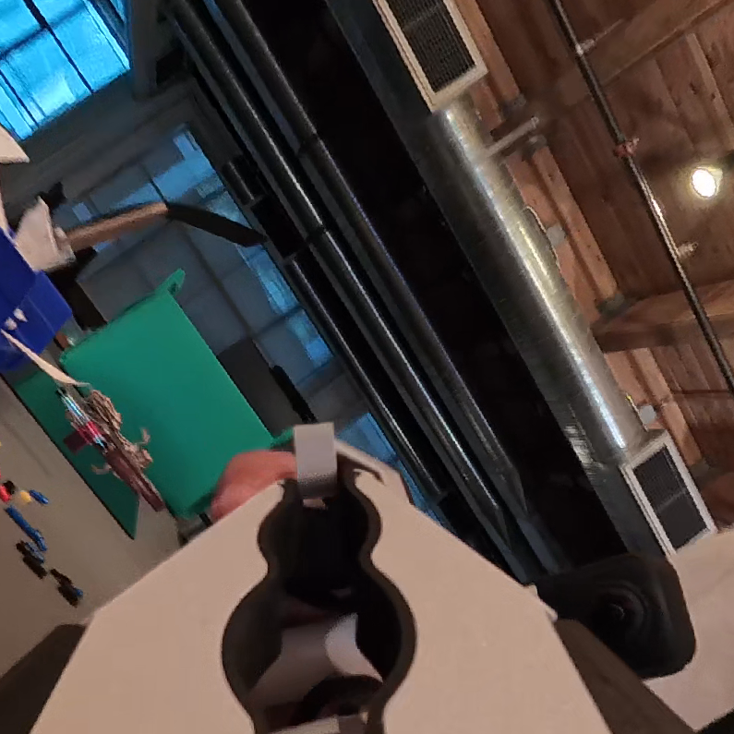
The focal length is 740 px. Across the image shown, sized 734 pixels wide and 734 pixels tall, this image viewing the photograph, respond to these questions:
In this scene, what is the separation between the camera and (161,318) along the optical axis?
1.52 meters

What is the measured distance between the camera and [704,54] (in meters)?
3.56

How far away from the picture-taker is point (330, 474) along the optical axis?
0.14m

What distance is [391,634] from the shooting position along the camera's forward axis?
0.10 meters

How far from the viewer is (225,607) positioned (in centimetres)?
9.1

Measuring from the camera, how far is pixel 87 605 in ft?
1.49
